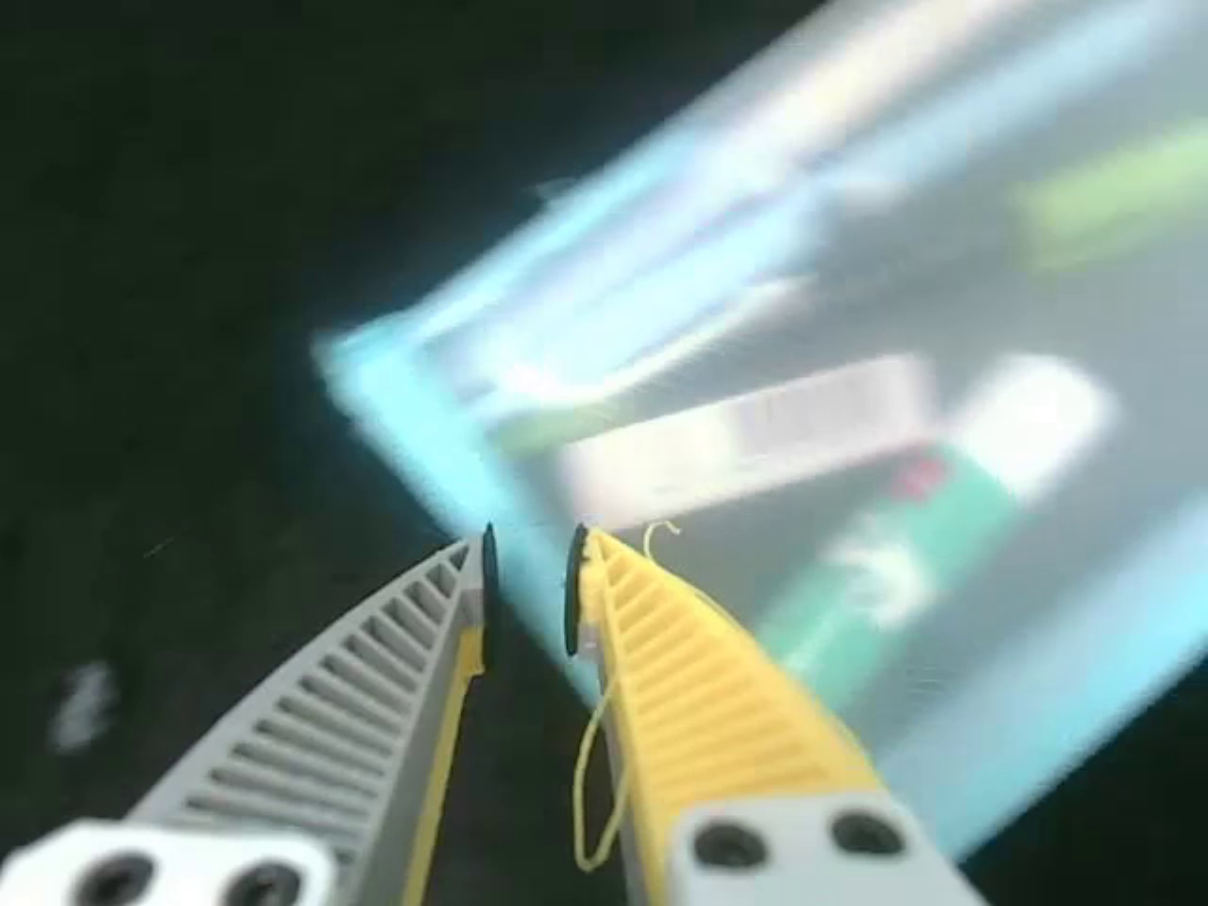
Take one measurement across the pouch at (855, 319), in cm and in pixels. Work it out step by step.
True span ≈ 13.9 cm
Endpoints: (701, 96), (1129, 718)
Span in the image = √((1129 − 701)² + (718 − 96)²) = 755 px
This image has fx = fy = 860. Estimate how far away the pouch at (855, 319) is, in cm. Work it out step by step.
Distance = focal length × true span / span in the image = 860 × 13.9 / 755 = 15.8 cm
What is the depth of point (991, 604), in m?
0.16
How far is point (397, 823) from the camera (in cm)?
8.5
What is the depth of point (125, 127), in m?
0.14
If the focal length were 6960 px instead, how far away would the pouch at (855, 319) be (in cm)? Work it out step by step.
Distance = focal length × true span / span in the image = 6960 × 13.9 / 755 = 128.1 cm
